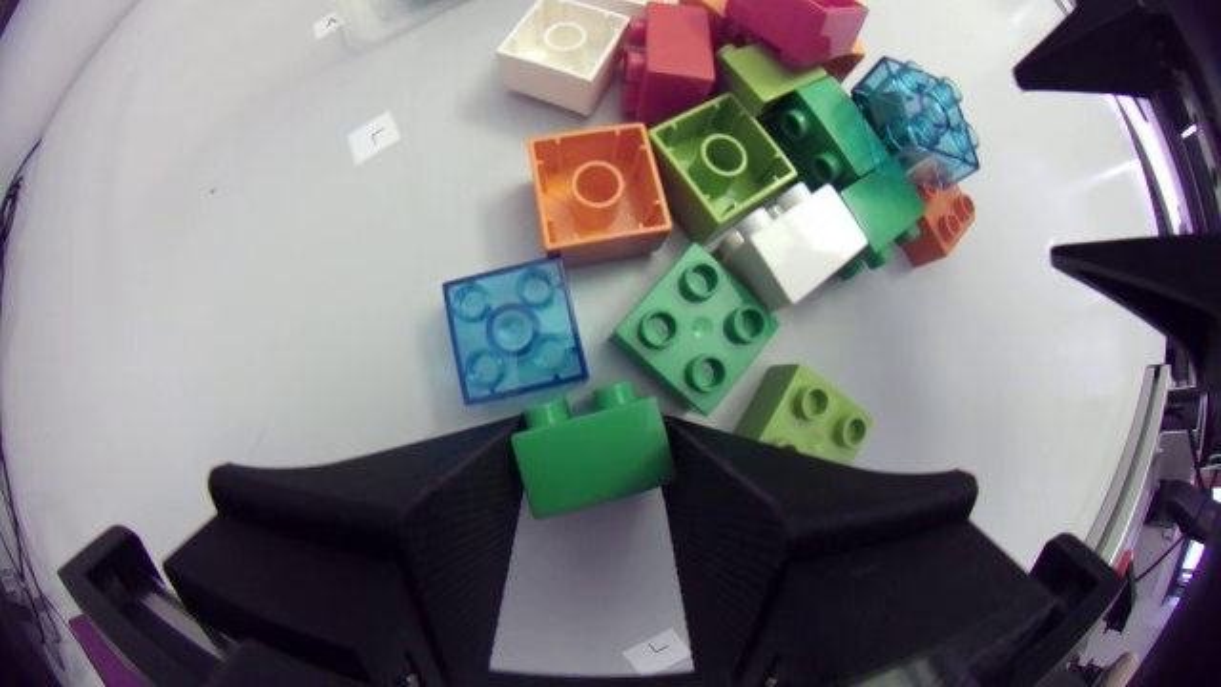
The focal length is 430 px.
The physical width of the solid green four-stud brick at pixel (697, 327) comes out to 31 mm.
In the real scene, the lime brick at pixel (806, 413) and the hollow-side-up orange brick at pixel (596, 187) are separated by 80 mm, point to point.
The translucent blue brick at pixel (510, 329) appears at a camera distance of 103 mm.
